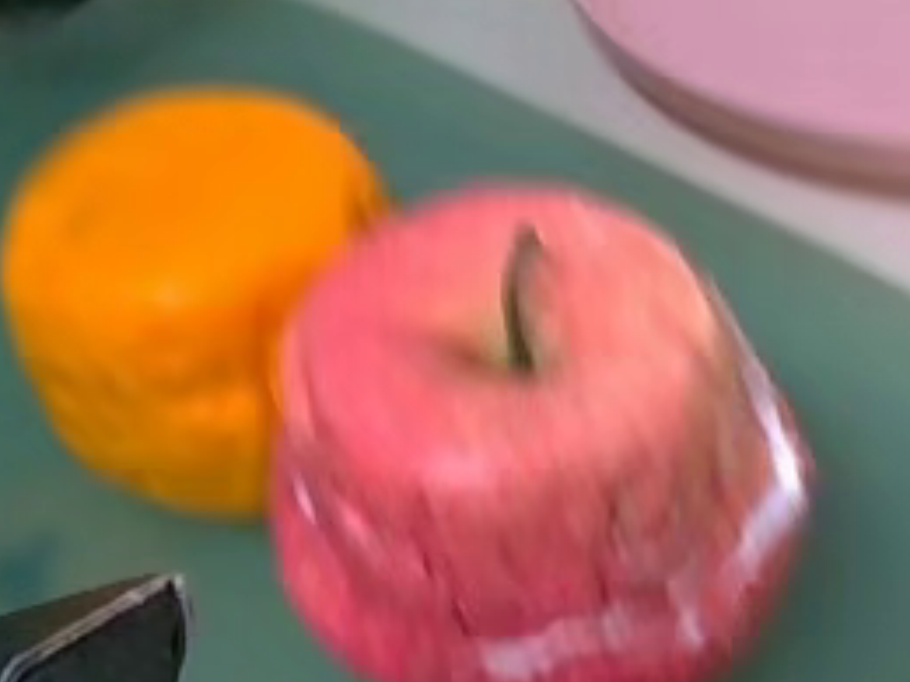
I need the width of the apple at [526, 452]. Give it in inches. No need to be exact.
Maybe 3 inches.
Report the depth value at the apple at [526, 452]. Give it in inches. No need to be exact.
About 7 inches.
